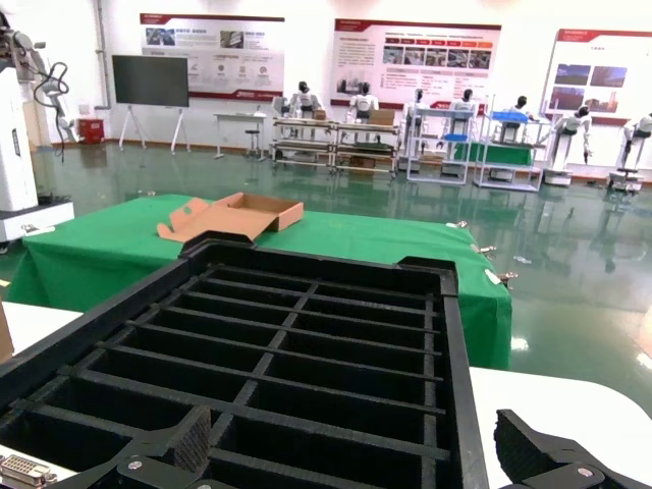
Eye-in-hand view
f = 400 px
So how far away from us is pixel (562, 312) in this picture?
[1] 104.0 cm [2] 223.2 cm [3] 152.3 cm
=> 2
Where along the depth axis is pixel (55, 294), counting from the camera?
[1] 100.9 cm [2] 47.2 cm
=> 1
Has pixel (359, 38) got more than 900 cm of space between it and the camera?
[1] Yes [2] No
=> 2
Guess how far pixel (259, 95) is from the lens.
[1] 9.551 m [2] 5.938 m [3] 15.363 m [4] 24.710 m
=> 2
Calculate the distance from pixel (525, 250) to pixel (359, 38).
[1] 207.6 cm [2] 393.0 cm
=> 2
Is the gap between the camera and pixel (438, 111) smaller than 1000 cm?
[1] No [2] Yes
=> 2
